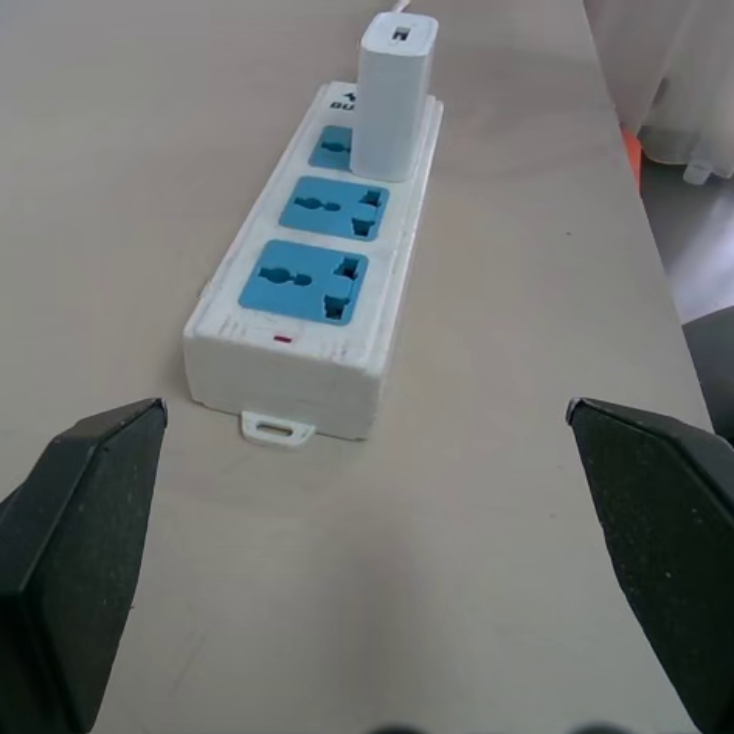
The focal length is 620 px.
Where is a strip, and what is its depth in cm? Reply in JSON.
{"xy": [312, 295], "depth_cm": 18.1}
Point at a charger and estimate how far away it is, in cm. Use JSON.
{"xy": [394, 96], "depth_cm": 20.4}
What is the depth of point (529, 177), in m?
0.288
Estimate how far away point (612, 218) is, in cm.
26.8
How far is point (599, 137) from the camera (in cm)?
31.8
